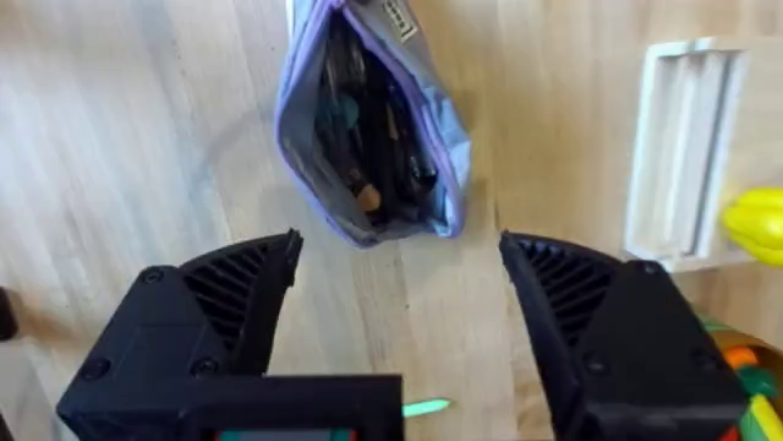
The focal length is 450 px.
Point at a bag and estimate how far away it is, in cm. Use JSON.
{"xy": [436, 135], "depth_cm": 28.2}
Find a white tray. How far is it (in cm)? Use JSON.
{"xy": [685, 146], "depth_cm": 39.0}
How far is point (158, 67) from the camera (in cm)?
33.0
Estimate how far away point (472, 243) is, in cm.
40.7
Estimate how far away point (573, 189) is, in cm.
40.7
